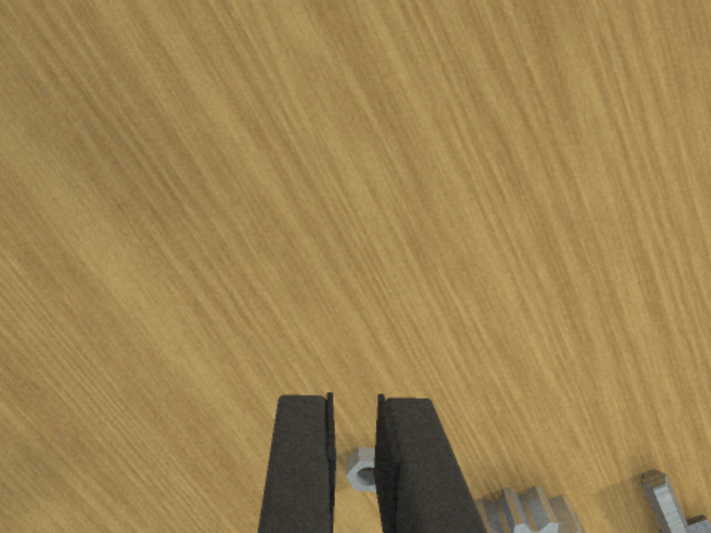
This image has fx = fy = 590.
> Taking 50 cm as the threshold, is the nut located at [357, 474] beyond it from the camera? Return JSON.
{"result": false}
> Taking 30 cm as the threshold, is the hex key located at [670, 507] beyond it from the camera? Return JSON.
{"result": false}
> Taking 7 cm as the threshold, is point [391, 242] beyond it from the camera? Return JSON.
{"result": true}
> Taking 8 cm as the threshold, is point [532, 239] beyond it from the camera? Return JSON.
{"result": true}
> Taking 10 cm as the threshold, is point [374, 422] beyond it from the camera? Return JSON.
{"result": true}
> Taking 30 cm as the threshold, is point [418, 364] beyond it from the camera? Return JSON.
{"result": false}
